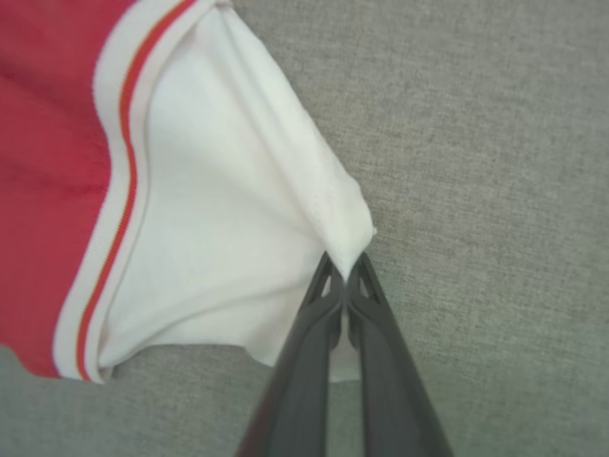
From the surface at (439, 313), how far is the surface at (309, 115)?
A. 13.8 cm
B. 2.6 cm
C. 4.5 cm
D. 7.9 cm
D
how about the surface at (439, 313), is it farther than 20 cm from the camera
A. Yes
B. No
B
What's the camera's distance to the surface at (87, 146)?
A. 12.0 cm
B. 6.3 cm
A
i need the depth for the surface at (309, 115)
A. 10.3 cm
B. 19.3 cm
A
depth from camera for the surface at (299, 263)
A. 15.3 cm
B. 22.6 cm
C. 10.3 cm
C
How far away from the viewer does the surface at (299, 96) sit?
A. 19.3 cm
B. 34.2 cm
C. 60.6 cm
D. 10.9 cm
D
